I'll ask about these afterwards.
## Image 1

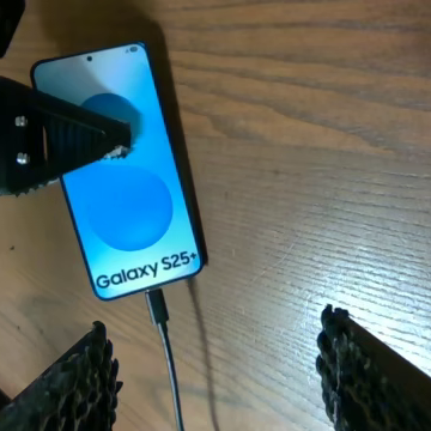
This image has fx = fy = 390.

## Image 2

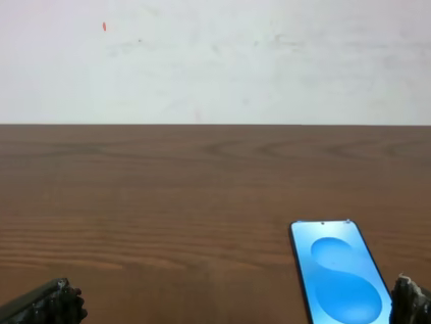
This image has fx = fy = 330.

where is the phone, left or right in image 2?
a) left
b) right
b) right
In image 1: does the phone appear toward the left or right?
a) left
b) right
a) left
